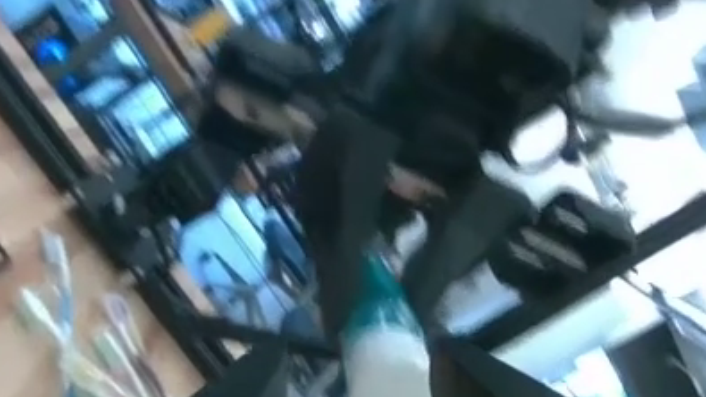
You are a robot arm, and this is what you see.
Q: What's the distance to the surface at 449,245 from the camera position (cm)? Leave out the unit.
A: 21.4
Q: What's the distance to the surface at 649,154 from the camera position (cm)? Leave out the unit.
A: 371.5
Q: What's the distance to the surface at 29,188 from the camera position (cm)? Leave out the unit.
A: 56.3
Q: What's the distance to the surface at 390,335 from the camera position (cm)? Leave out the unit.
A: 15.1
Q: What's the distance to the surface at 45,315 from the camera position (cm)? Leave out the unit.
A: 43.8
Q: What's the distance to the surface at 222,16 from the camera position (cm)? Leave out the unit.
A: 261.2
Q: Does the surface at 445,206 fall at a range of less than 10 centimetres from the camera?
A: nope
Q: I want to know how far the surface at 222,16 is from the surface at 29,188. In cm, please. Leave out the unit.
A: 221.0
